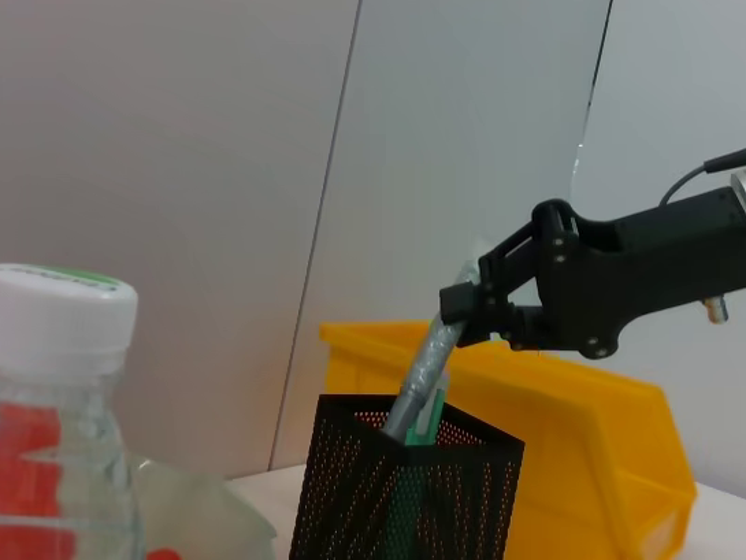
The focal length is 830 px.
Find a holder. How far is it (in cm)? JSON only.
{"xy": [407, 493], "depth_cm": 35.0}
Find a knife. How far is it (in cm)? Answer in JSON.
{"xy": [426, 382], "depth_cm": 40.1}
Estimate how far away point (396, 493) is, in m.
0.348
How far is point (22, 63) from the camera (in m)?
0.407
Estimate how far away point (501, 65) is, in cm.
75.9
